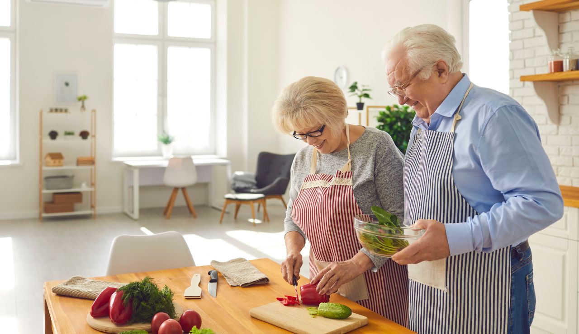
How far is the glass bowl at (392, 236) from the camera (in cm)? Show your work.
Endpoints: (354, 218), (420, 237)
Physical size ≈ 18.1 cm
Size in the image = √((420 - 354)² + (237 - 218)²) = 69 px
Focal length ≈ 530 px
Distance from the camera = focal length · physical size / size in the image = 530 · 18.1 / 69 = 139.0 cm
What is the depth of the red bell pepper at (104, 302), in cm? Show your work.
Endpoints: (108, 286), (98, 317)
Physical size ≈ 9.6 cm
Size in the image = √((108 - 98)² + (317 - 286)²) = 33 px
Distance from the camera = focal length · physical size / size in the image = 530 · 9.6 / 33 = 154.2 cm
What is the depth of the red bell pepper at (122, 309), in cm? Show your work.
Endpoints: (120, 290), (120, 325)
Physical size ≈ 9.8 cm
Size in the image = 325 - 290 = 35 px
Distance from the camera = focal length · physical size / size in the image = 530 · 9.8 / 35 = 148.4 cm
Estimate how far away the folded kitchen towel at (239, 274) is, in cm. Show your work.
Endpoints: (210, 261), (268, 282)
Physical size ≈ 23.4 cm
Size in the image = √((268 - 210)² + (282 - 261)²) = 62 px
Distance from the camera = focal length · physical size / size in the image = 530 · 23.4 / 62 = 200.0 cm
